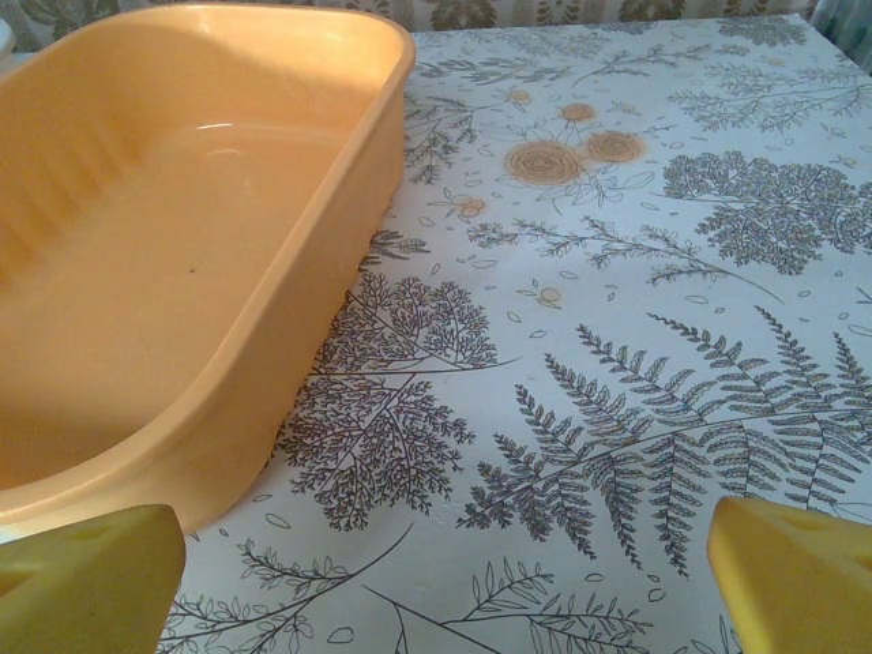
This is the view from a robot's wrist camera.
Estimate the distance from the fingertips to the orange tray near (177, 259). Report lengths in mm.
Around 194 mm, I'd say.
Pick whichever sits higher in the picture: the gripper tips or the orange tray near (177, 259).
In the picture, the orange tray near (177, 259) appears higher than the gripper tips.
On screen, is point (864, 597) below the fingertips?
Yes.
